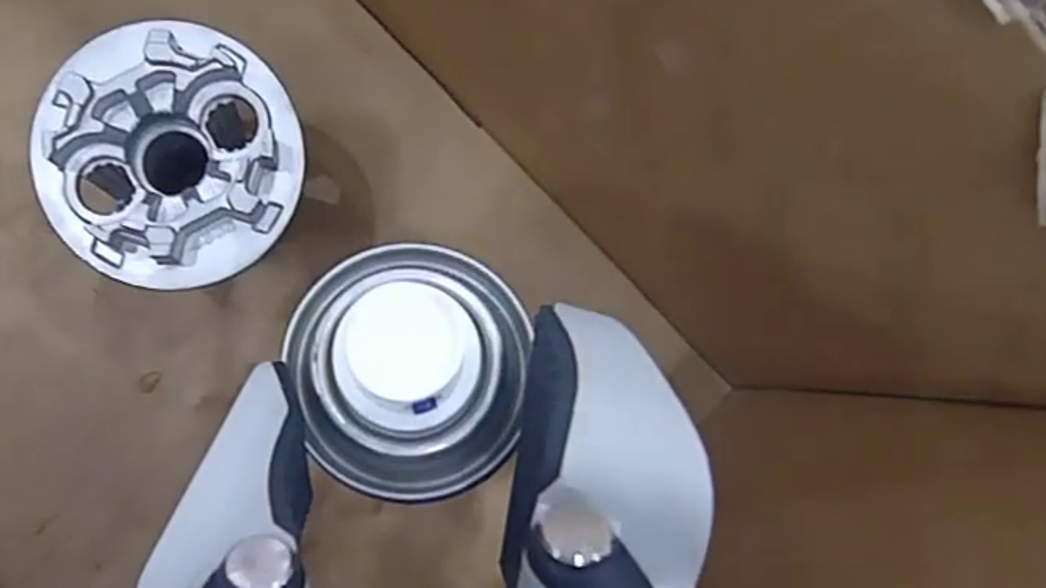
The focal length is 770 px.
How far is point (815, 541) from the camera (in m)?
0.159
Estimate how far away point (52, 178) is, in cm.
16.0
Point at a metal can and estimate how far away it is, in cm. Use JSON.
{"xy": [404, 350], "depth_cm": 11.4}
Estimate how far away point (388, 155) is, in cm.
22.7
